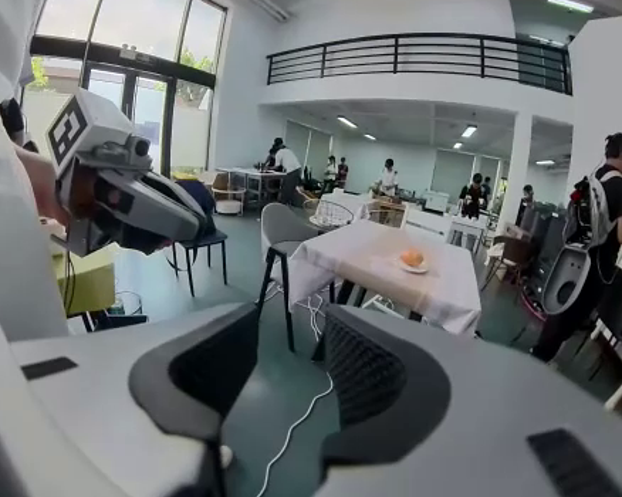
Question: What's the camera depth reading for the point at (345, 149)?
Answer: Approximately 6.22 meters

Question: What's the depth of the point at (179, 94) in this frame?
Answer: Approximately 3.04 meters

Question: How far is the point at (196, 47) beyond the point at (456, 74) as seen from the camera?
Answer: Approximately 0.38 meters

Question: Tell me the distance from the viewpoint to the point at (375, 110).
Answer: Approximately 4.17 meters

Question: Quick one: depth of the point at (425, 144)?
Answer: Approximately 5.57 meters

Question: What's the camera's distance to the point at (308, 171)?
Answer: Approximately 6.52 meters

